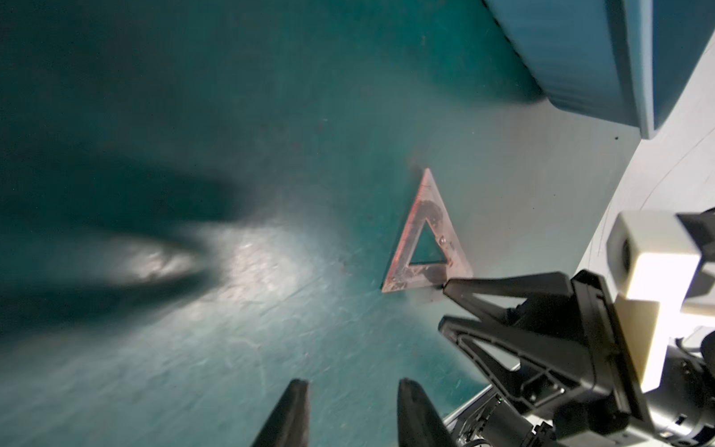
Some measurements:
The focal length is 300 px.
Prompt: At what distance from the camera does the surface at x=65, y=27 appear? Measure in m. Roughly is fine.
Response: 0.06 m

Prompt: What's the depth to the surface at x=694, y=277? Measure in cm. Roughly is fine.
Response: 13 cm

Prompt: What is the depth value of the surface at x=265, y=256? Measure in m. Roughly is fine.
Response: 0.11 m

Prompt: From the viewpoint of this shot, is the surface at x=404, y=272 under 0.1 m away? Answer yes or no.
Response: no

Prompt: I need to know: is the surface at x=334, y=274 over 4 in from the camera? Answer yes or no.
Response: yes

